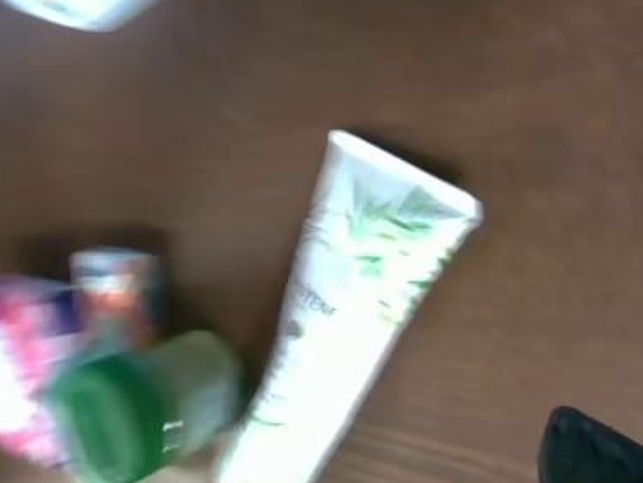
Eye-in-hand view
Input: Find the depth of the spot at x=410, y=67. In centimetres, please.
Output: approximately 24.4 cm
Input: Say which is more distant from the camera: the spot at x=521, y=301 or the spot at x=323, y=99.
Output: the spot at x=323, y=99
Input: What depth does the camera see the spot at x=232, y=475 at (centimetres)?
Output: approximately 27.0 cm
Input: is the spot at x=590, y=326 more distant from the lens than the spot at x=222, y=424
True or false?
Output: false
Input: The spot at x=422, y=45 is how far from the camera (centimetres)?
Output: approximately 23.9 cm
